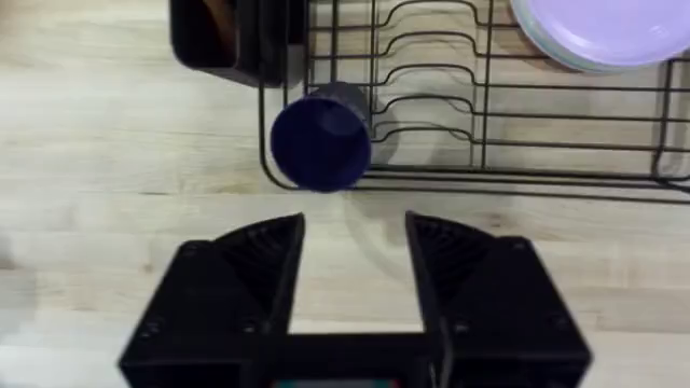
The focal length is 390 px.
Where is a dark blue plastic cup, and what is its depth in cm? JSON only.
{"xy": [319, 133], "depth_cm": 37.6}
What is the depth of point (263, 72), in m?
0.319
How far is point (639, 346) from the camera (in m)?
0.394
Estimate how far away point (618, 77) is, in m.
0.372
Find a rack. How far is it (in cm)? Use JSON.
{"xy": [494, 123], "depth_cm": 38.7}
